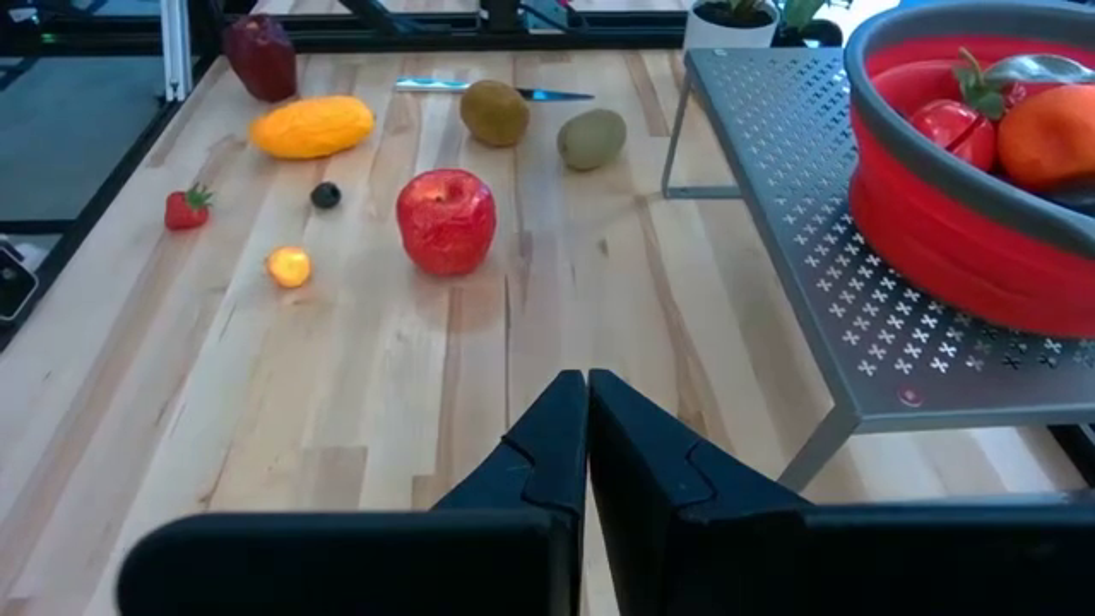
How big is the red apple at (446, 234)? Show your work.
Actual size ≈ 7.8 cm
Opposite edges: (446, 170), (446, 274)
Apparent size = 274 − 170 = 104 px
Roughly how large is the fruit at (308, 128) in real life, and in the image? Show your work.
Actual size ≈ 11.4 cm
Opposite edges: (252, 136), (374, 119)
Apparent size = √((374 − 252)² + (136 − 119)²) = 123 px
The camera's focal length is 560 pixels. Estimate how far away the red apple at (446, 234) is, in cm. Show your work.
Depth = focal length × actual size / apparent size = 560 × 7.8 / 104 = 42.0 cm
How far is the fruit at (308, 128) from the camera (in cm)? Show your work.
Depth = focal length × actual size / apparent size = 560 × 11.4 / 123 = 51.9 cm
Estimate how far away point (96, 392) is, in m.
0.374
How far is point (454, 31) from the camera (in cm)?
69.7
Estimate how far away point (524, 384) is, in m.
0.384
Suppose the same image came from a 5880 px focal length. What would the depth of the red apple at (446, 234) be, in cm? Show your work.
Depth = focal length × actual size / apparent size = 5880 × 7.8 / 104 = 441.0 cm
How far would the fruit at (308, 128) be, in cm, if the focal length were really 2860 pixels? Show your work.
Depth = focal length × actual size / apparent size = 2860 × 11.4 / 123 = 265.1 cm
